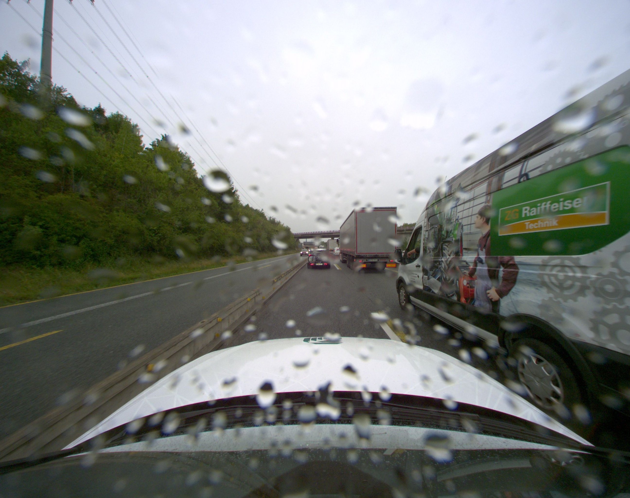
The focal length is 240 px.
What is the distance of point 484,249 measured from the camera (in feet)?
9.05

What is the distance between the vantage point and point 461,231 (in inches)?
128

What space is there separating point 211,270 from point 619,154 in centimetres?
1905

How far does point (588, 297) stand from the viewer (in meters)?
1.69

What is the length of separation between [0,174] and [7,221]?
6.98ft

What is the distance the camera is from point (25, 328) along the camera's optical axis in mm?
4716

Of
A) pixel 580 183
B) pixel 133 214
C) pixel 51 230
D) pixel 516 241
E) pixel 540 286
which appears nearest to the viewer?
pixel 580 183

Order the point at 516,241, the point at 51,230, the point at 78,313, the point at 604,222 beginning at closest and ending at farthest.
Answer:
the point at 604,222, the point at 516,241, the point at 78,313, the point at 51,230

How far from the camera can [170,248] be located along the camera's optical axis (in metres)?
20.3

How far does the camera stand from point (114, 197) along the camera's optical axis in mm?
17538

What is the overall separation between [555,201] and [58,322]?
8334 millimetres

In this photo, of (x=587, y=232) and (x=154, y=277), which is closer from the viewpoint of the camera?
(x=587, y=232)

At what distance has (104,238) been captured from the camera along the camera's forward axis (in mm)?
13332

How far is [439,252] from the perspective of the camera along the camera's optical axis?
3.92 m

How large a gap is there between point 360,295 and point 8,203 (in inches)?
599

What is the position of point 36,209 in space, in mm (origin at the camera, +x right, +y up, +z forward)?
(-12944, 1724, 10767)

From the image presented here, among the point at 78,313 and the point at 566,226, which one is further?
the point at 78,313

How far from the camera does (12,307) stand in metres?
6.47

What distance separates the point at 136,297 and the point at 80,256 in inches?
315

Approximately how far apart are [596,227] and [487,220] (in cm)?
113

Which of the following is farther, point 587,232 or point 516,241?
point 516,241

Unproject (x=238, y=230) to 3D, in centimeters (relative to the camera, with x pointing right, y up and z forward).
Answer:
(-1406, 299, 4089)

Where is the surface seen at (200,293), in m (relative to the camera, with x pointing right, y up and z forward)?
(-4.15, -1.60, 8.25)
